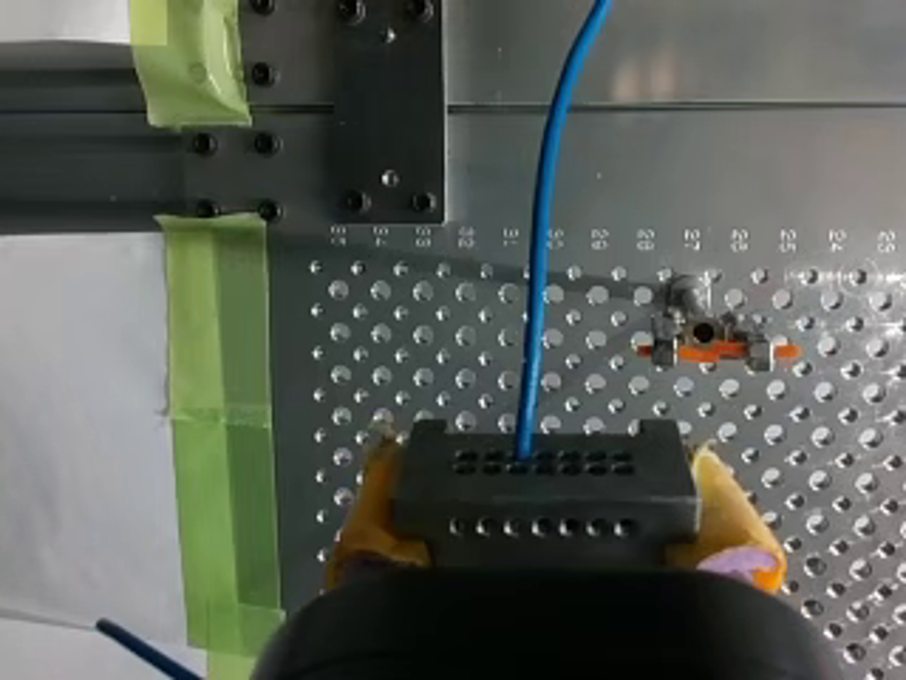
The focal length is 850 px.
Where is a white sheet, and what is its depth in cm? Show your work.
Position in the image: (41, 426)
Edge pixels: (55, 236), (55, 613)
Span in pixels = 613 - 236 = 377 px
Physical span ≈ 19.4 cm
Depth = focal length · physical span / span in pixels = 850 · 19.4 / 377 = 43.7 cm
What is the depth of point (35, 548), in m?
0.439
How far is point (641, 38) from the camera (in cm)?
35.9
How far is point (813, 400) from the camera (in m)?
0.374
